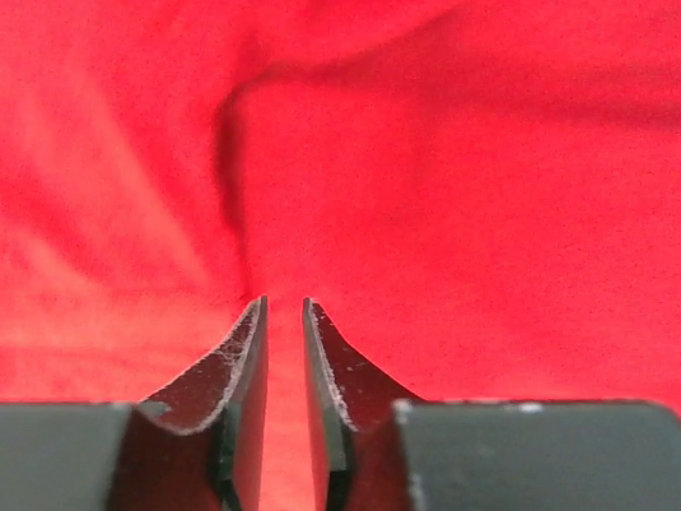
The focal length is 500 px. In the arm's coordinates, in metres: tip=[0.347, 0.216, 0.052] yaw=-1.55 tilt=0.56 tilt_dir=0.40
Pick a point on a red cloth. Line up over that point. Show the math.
Red cloth: at (435, 134)
Spot straight below the gripper: (307, 266)
Gap right in the image ≈ 0.041 m
Gap up in the image ≈ 0.049 m
Image right, in the arm's axes = (cos(yaw), sin(yaw)) = (cos(-1.55), sin(-1.55)) = (0.021, -1.000)
Image up, in the arm's axes = (-sin(yaw), cos(yaw)) = (1.000, 0.021)
Move = gap right × image right + gap up × image up = 0.041 × (0.021, -1.000) + 0.049 × (1.000, 0.021) = (0.050, -0.040) m
Target = tip + move = (0.347, 0.216) + (0.050, -0.040) = (0.397, 0.176) m
Distance to move = √(0.050² + (-0.040)²) = 0.064 m
Already lined up (within 0.02 m)? 0.064 ≥ 0.02, so no
